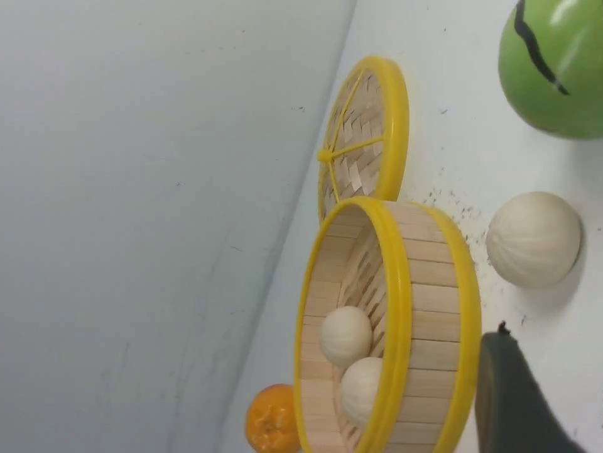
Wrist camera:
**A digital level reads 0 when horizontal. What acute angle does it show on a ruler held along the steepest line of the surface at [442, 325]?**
89°.

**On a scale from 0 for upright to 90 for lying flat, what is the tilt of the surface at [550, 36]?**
61°.

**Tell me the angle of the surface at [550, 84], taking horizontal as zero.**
39°.

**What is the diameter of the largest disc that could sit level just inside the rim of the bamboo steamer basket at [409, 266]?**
216 millimeters.

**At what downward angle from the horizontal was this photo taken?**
16°.

